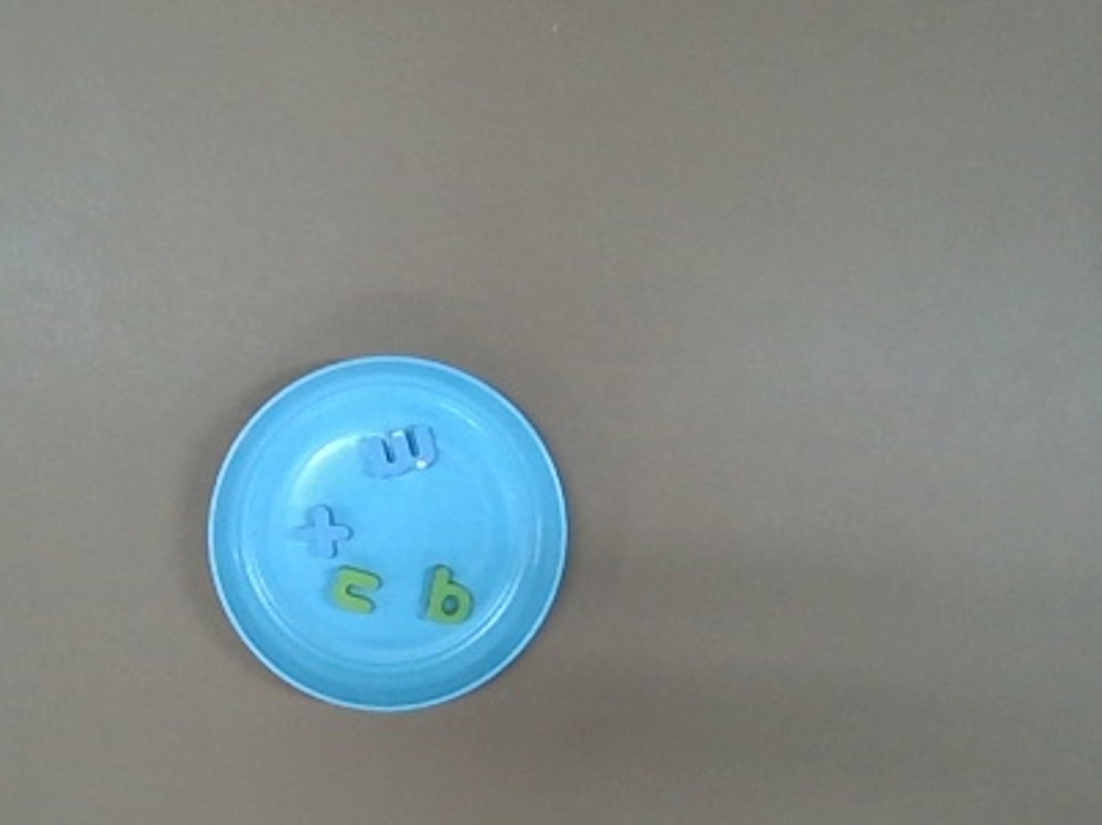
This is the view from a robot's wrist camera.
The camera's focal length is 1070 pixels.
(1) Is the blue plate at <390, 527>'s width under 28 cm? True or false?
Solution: True.
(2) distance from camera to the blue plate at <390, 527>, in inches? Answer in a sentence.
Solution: The blue plate at <390, 527> has a depth from the camera of 24.1 in.
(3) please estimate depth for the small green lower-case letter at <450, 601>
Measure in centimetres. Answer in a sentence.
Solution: In camera coordinates, the small green lower-case letter at <450, 601> has a depth of 61.6 cm.
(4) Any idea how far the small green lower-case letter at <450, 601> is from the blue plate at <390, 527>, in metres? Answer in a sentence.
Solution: The 3D distance between the small green lower-case letter at <450, 601> and the blue plate at <390, 527> comes to 0.055 m.
